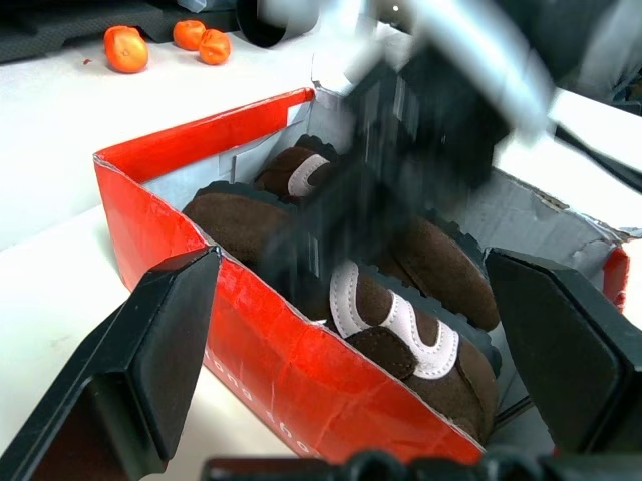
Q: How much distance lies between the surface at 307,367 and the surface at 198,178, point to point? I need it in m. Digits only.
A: 0.13
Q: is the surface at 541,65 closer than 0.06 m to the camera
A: no
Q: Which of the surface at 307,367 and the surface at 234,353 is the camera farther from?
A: surface at 234,353
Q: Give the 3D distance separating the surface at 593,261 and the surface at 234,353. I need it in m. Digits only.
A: 0.17
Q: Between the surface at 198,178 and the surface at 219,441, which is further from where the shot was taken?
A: surface at 198,178
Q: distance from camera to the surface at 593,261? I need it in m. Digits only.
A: 0.19
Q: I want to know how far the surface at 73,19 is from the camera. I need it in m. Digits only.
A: 0.40
